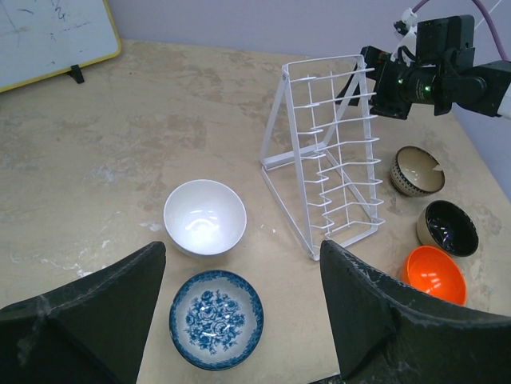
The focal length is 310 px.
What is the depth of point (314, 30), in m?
0.763
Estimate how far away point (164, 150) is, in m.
0.552
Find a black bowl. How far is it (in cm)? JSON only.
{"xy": [451, 228], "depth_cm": 60.3}
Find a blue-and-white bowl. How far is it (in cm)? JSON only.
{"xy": [217, 318], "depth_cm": 43.1}
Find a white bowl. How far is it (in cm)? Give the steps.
Position in the image: (204, 215)
Edges: (164, 218), (246, 218)
Apparent span = 246 - 164 = 82 px
True span ≈ 11.7 cm
Distance = focal length · true span / apparent span = 310 · 11.7 / 82 = 44.2 cm
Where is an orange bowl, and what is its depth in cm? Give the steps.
Position in the image: (429, 270)
Edges: (407, 259), (466, 286)
Apparent span = √((466 - 407)² + (286 - 259)²) = 65 px
True span ≈ 10.6 cm
Distance = focal length · true span / apparent span = 310 · 10.6 / 65 = 50.6 cm
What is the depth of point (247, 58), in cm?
74.4
